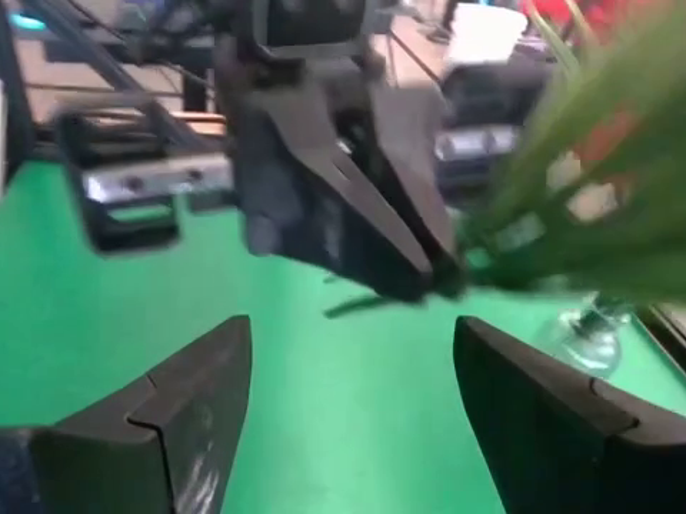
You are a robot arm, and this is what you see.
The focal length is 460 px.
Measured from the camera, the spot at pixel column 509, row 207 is 0.128 metres away.
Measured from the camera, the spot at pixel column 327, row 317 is 0.458 metres away.
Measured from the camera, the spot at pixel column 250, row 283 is 0.472 metres away.
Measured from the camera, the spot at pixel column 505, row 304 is 0.524 metres away.
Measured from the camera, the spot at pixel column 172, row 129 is 0.162 metres away.
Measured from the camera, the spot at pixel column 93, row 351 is 0.376 metres away.
